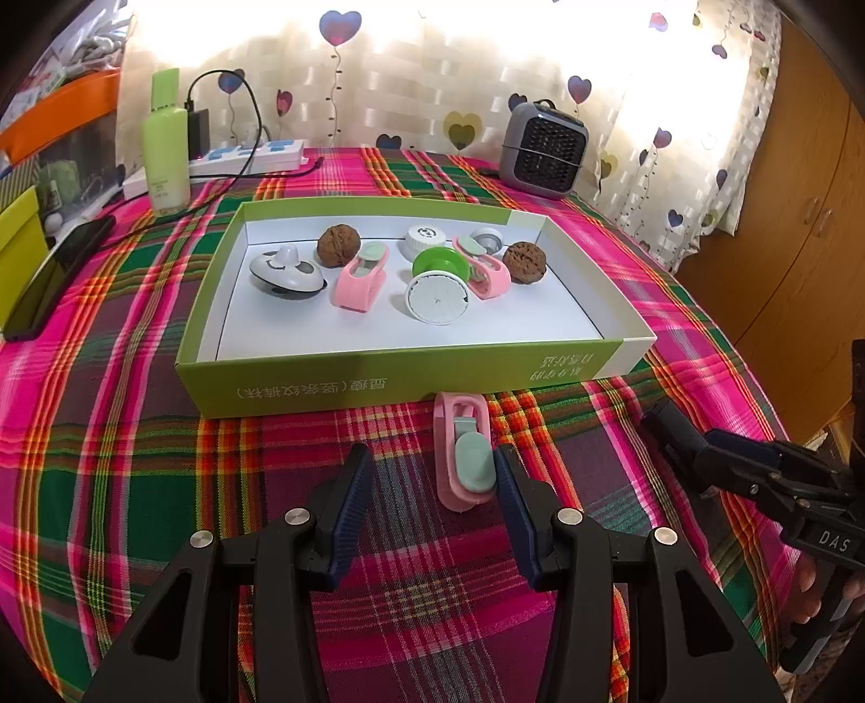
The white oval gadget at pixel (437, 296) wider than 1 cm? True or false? True.
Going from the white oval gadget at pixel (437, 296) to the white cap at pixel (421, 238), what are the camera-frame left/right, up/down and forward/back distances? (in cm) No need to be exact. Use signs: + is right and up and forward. (-1, +5, +4)
